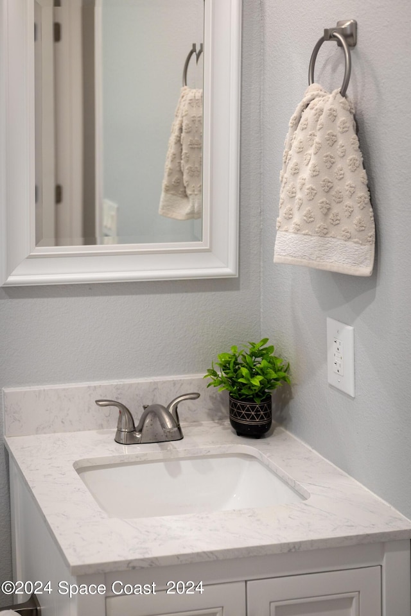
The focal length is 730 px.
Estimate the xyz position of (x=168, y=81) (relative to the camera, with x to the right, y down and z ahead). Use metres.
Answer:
(-0.08, -0.52, 1.67)

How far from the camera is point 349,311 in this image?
1.35 meters

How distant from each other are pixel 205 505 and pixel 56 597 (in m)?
0.42

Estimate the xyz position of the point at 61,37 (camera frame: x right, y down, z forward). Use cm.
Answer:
(-31, -59, 159)

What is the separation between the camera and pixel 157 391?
5.74ft

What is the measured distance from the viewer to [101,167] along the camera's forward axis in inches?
64.8

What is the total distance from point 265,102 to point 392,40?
597 millimetres

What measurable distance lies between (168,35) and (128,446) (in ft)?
3.05

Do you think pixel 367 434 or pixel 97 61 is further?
pixel 97 61

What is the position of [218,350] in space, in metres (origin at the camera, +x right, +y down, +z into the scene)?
(0.03, 0.11, 1.80)

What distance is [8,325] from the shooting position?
1656 millimetres

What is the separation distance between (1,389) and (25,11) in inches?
32.7

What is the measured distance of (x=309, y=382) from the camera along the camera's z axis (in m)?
1.56

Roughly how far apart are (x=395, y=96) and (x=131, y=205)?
0.71 metres

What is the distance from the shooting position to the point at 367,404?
4.28 feet

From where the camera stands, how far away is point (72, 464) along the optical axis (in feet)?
4.92

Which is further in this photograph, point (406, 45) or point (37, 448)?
point (37, 448)

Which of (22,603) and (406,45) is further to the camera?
(22,603)

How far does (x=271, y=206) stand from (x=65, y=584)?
969 mm

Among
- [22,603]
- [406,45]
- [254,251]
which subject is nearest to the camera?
[406,45]

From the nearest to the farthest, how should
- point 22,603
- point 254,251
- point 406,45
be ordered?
point 406,45 → point 22,603 → point 254,251

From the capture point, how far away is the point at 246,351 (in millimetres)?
1838

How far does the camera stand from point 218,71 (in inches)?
67.2
